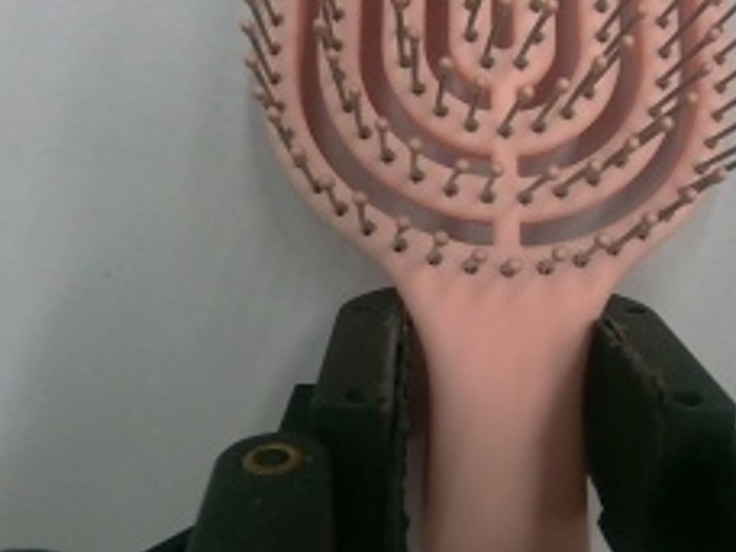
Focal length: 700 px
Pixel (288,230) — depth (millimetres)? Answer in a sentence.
Pixel (288,230) lies at roughly 116 millimetres from the camera.

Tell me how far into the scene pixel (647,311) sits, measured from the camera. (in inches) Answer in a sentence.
The camera sees pixel (647,311) at a depth of 3.3 inches.

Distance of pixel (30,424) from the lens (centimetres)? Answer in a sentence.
Pixel (30,424) appears at a camera distance of 11.6 centimetres.

